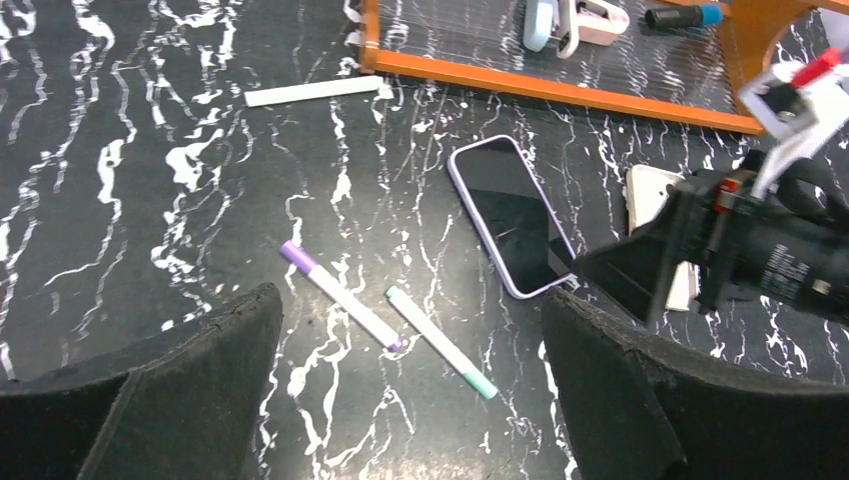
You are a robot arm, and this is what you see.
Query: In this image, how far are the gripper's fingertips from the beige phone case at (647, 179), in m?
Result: 0.414 metres.
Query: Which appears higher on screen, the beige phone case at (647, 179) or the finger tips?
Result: In the photo, the beige phone case at (647, 179) appears higher than the finger tips.
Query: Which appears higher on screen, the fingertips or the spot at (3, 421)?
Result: The fingertips are higher in the shot.
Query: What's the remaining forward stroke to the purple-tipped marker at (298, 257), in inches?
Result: Still 5.1 inches.
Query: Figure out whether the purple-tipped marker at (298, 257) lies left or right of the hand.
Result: Looks like left.
